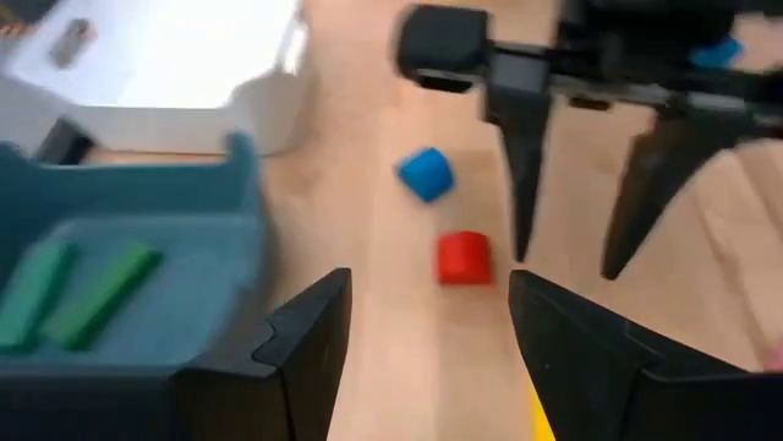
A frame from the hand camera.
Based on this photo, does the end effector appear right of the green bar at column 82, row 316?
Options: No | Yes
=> Yes
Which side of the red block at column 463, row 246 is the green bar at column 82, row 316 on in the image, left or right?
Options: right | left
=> left
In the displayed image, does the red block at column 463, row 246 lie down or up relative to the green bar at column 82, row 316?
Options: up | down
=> up
